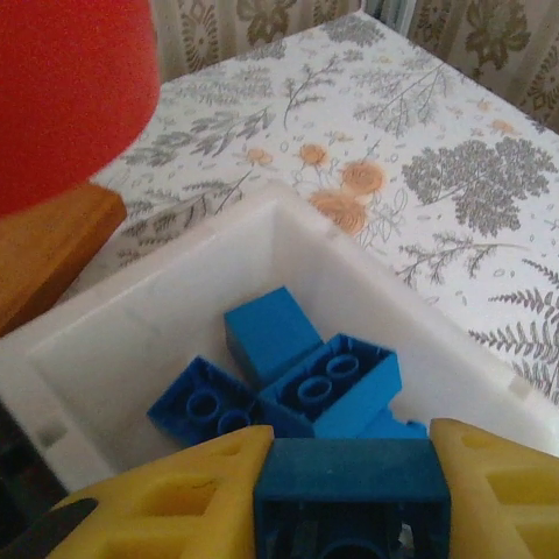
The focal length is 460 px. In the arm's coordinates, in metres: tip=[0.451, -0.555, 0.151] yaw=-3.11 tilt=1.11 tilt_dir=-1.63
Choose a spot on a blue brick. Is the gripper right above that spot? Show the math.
Blue brick: at (356, 495)
Going straight down, the gripper lands at: (351, 446)
Offset right in the picture ≈ -0.001 m
Offset up in the picture ≈ -0.013 m
Picture right, in the arm's axes = (cos(yaw), sin(yaw)) = (cos(-3.11), sin(-3.11)) = (-1.000, -0.032)
Picture up, in the arm's axes = (-sin(yaw), cos(yaw)) = (0.032, -1.000)
Move = offset right × picture right + offset up × picture up = -0.001 × (-1.000, -0.032) + (-0.013) × (0.032, -1.000) = (0.001, 0.013) m
New position = tip + move = (0.451, -0.555) + (0.001, 0.013) = (0.452, -0.542) m
Length of the move = √(0.001² + 0.013²) = 0.013 m
Lined up (within 0.02 m)? 0.013 < 0.02, so yes
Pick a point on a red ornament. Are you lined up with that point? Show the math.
Red ornament: at (48, 94)
Going straight down, the gripper lands at: (351, 446)
Offset right in the picture ≈ -0.049 m
Offset up in the picture ≈ 0.027 m
Picture right, in the arm's axes = (cos(yaw), sin(yaw)) = (cos(-3.11), sin(-3.11)) = (-1.000, -0.032)
Picture up, in the arm's axes = (-sin(yaw), cos(yaw)) = (0.032, -1.000)
Move = offset right × picture right + offset up × picture up = -0.049 × (-1.000, -0.032) + 0.027 × (0.032, -1.000) = (0.050, -0.025) m
New position = tip + move = (0.451, -0.555) + (0.050, -0.025) = (0.501, -0.580) m
Length of the move = √(0.050² + (-0.025)²) = 0.056 m
Lined up (within 0.02 m)? 0.056 ≥ 0.02, so no
